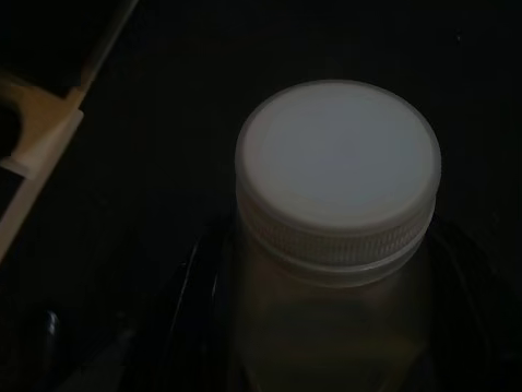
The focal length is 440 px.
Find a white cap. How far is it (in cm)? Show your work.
Pixel: (335, 167)
Edges: (236, 183), (438, 183)
Apparent span = 438 - 236 = 202 px
Real span ~ 3.3 cm
Distance from the camera = focal length * real span / apparent span = 440 * 3.3 / 202 = 7.2 cm
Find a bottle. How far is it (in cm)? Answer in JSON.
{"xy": [329, 238], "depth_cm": 6.3}
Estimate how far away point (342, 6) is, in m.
0.408
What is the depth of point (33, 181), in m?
0.392
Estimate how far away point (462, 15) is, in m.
0.408
